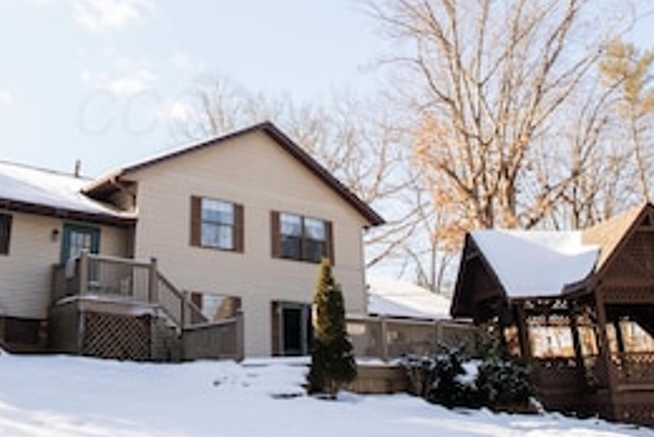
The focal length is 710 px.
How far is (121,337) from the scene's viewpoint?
16.4 meters

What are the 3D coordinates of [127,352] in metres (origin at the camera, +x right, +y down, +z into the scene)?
(-4.63, 3.00, 16.31)

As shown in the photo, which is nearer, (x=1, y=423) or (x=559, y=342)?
(x=1, y=423)

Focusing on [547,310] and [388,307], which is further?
[388,307]

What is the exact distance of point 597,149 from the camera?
28088mm

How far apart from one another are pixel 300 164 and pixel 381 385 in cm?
870

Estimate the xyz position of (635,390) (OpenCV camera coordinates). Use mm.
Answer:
(6541, 3567, 17164)

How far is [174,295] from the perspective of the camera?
56.0ft

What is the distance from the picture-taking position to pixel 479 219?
26931 millimetres

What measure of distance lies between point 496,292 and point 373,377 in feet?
14.9

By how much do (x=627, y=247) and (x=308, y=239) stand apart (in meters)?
8.75

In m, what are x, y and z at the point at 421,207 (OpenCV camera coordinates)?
(3.77, -0.65, 30.61)

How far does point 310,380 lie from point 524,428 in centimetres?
378

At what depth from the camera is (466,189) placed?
27417mm

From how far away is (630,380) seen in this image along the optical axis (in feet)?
57.0

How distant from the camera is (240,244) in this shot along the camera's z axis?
808 inches

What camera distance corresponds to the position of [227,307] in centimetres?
2006

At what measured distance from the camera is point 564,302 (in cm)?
1950

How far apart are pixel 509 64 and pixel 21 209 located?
60.3 feet

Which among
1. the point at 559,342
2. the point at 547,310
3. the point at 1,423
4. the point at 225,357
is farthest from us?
the point at 559,342

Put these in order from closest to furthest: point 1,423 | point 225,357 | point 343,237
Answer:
1. point 1,423
2. point 225,357
3. point 343,237

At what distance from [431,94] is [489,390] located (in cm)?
1541
